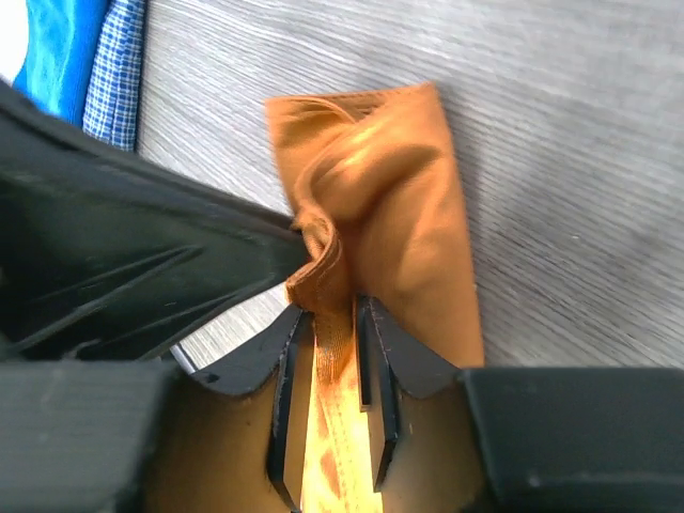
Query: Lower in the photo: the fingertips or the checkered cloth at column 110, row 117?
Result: the fingertips
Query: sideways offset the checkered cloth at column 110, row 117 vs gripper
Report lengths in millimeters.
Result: left by 161 millimeters
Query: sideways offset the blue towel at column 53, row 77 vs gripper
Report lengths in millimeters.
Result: left by 212 millimeters
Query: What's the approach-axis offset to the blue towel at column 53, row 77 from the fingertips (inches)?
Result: 8.4 inches
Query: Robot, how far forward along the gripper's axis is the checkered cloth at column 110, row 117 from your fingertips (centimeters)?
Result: 17.7 centimeters
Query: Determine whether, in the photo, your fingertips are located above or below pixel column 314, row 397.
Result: above
